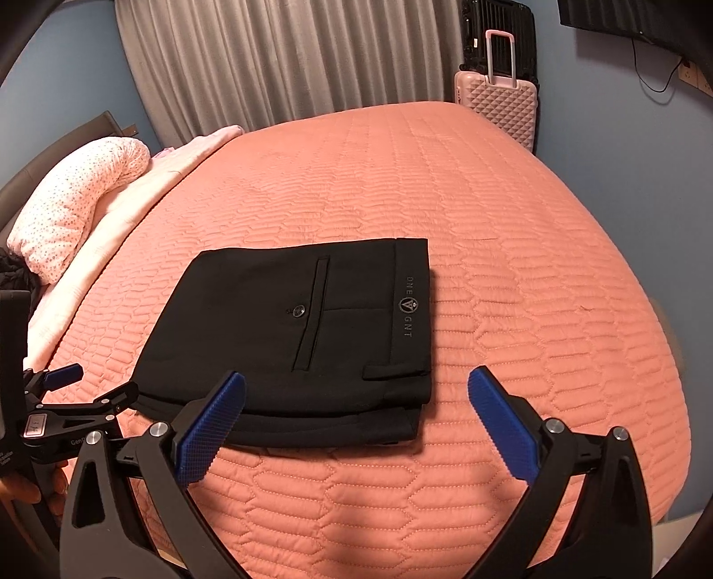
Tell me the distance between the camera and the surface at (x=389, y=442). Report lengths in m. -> 0.192
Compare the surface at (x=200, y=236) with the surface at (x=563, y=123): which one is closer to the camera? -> surface at (x=200, y=236)
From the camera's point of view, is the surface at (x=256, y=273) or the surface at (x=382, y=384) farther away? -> surface at (x=256, y=273)
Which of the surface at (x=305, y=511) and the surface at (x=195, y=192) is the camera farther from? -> surface at (x=195, y=192)
